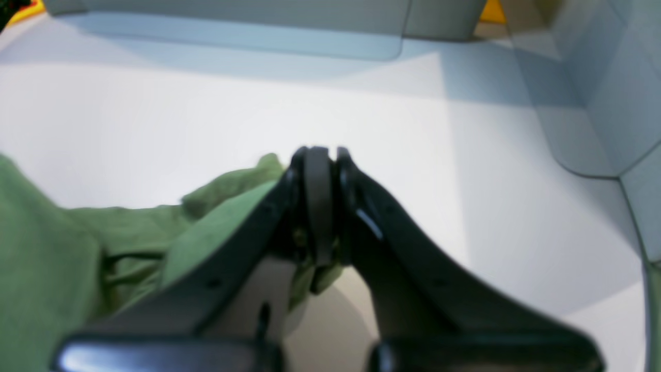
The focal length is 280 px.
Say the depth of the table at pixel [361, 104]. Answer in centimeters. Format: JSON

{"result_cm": 38.0}

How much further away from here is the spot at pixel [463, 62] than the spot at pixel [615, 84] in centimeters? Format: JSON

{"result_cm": 9.8}

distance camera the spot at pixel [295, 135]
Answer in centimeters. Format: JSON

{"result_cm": 35.8}

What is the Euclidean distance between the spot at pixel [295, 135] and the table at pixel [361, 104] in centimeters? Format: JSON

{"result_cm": 10.0}

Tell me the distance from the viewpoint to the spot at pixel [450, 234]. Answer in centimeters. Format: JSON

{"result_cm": 28.7}

